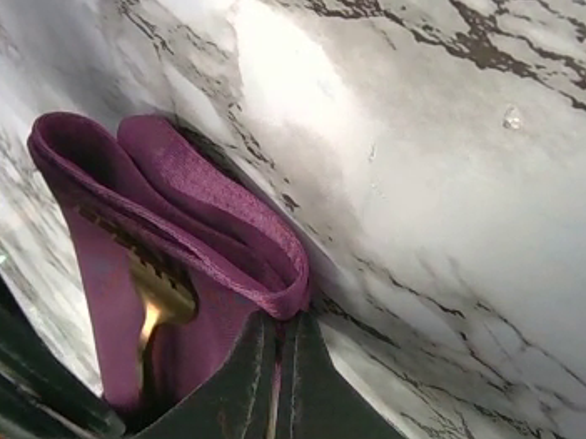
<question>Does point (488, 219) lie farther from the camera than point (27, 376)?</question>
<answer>no</answer>
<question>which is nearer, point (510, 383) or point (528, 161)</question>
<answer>Point (528, 161) sits closer.</answer>
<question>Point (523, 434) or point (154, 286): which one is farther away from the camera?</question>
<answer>Point (154, 286), I'd say.</answer>
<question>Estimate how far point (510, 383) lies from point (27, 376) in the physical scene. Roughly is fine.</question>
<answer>About 94 millimetres apart.</answer>
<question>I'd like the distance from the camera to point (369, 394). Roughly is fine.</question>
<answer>The depth is 155 millimetres.</answer>
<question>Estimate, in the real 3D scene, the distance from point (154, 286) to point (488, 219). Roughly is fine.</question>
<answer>Somewhere around 108 millimetres.</answer>
